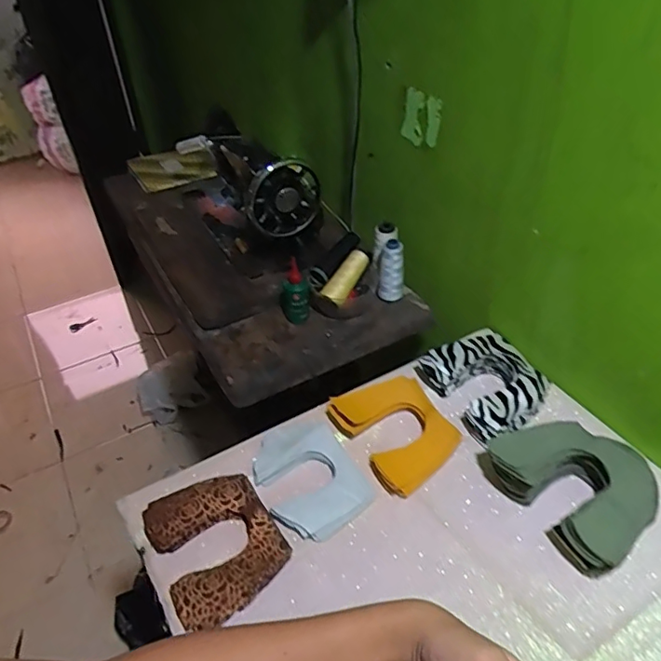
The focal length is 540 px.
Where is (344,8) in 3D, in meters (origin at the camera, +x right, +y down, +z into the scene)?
(0.025, -0.555, 0.937)

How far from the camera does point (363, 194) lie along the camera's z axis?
1126 mm

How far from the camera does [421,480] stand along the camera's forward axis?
0.701 metres

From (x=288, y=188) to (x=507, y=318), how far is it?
1.399ft

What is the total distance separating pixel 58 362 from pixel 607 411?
1.915 metres

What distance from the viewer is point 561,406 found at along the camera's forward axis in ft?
2.628

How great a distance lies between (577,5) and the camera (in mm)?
600

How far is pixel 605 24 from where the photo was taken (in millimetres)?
582

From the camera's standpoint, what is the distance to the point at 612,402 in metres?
0.740

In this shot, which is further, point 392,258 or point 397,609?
point 392,258

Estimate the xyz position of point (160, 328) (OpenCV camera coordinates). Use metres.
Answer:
(-0.738, -0.010, 2.361)

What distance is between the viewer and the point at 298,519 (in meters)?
0.657

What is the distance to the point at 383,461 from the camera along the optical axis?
0.717 m

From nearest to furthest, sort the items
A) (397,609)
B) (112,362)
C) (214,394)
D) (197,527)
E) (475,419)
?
(397,609), (197,527), (475,419), (214,394), (112,362)

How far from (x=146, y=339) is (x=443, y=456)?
5.313 ft

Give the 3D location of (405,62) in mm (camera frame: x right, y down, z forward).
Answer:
(127, -452, 917)

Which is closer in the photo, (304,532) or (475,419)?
(304,532)

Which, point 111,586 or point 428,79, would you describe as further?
point 111,586

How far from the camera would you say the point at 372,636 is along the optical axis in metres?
0.335

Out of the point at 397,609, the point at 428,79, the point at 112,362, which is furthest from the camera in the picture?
the point at 112,362

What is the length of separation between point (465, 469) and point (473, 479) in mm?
17

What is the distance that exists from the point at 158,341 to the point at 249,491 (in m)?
1.524

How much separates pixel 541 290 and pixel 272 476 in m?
0.464
